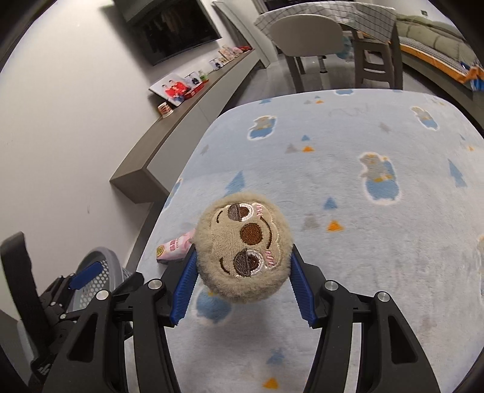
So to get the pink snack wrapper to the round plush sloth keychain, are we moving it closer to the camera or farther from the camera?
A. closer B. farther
A

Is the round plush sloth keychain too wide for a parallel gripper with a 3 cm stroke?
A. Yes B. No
A

